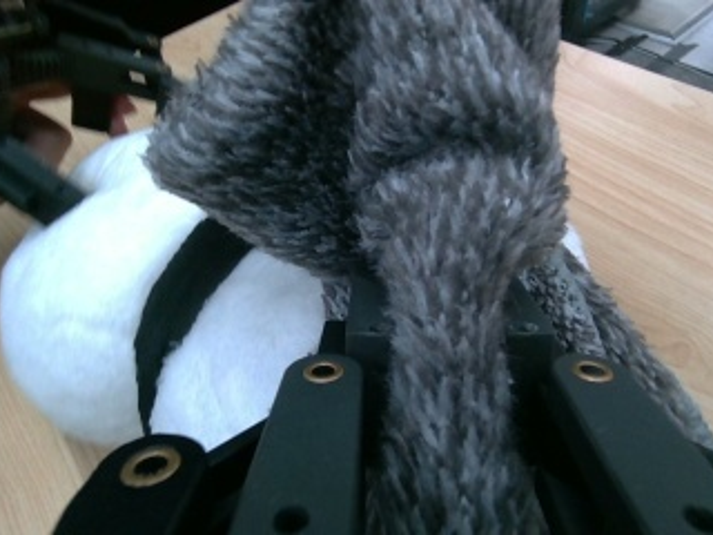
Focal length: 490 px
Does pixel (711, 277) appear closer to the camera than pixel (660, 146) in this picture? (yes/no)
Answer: Yes.
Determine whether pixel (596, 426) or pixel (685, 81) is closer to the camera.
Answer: Pixel (596, 426).
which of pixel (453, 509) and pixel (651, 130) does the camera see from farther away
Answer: Pixel (651, 130).
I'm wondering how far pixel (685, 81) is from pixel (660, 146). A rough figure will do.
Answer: Around 1322 millimeters.
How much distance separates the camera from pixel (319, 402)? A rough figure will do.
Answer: Around 65 millimeters.
